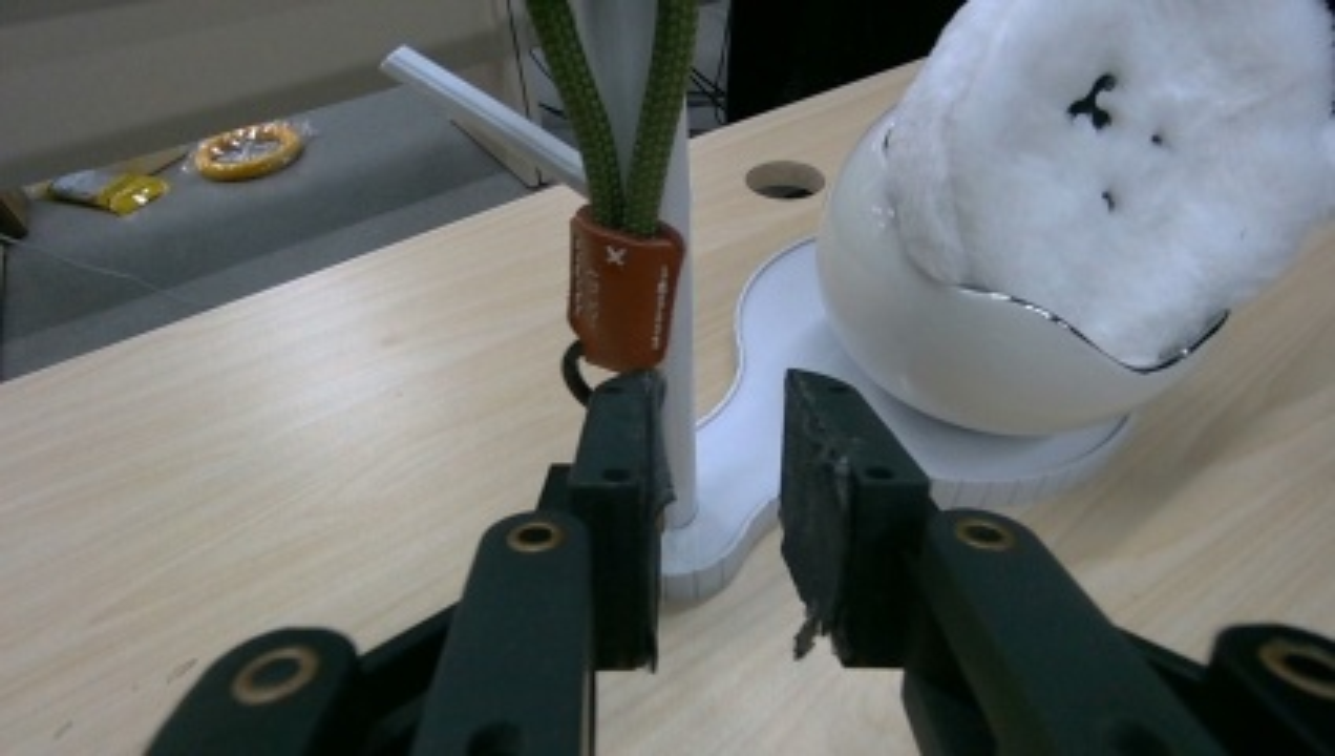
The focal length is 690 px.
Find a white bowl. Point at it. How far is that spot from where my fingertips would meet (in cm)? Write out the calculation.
Where the fingertips would meet: at (725, 423), depth ≈ 11.4 cm
White bowl: at (980, 357), depth ≈ 20.3 cm
Ahead = object depth − fingertip depth = 20.3 − 11.4 = 8.9 cm
Right of the fingertips ≈ 8.4 cm
Down from the fingertips ≈ -1.4 cm
Straight-line distance = √(ahead² + right² + down²) = √(8.9² + 8.4² + (-1.4)²) = 12.3 cm
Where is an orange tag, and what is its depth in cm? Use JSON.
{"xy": [624, 266], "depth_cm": 13.3}
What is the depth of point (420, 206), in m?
1.729
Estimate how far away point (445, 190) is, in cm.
178.6
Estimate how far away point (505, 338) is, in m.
0.328
